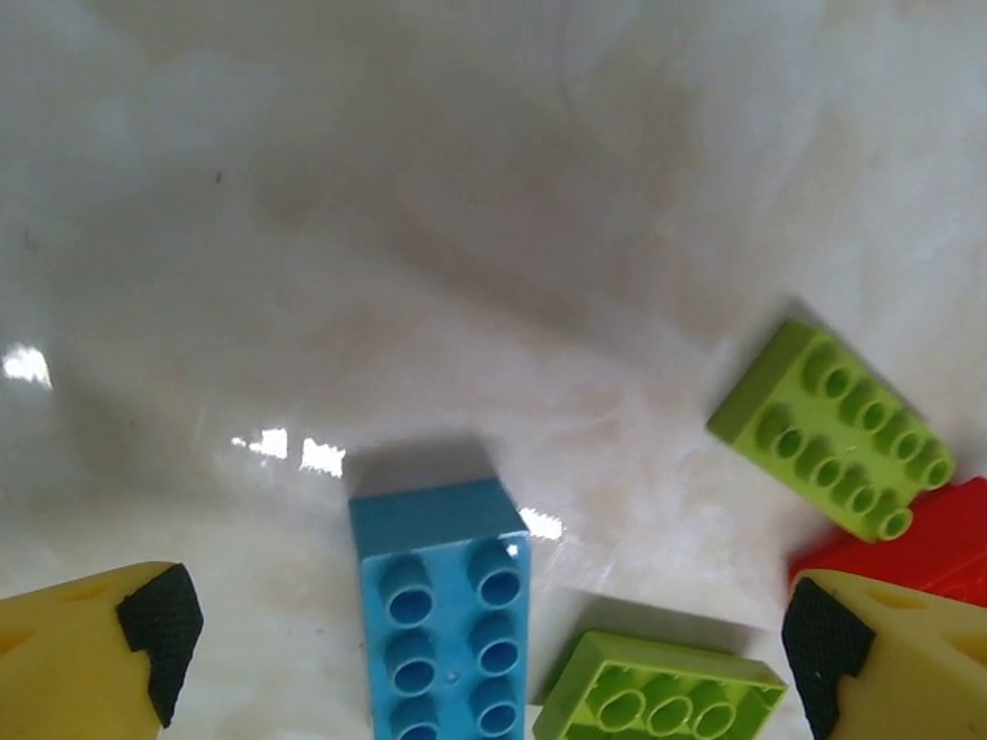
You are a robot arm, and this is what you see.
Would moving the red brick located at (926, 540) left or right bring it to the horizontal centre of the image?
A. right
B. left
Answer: B.
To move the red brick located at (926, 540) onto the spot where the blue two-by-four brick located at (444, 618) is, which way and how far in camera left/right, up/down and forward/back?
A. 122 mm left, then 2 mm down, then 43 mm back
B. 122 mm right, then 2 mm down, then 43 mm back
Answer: A.
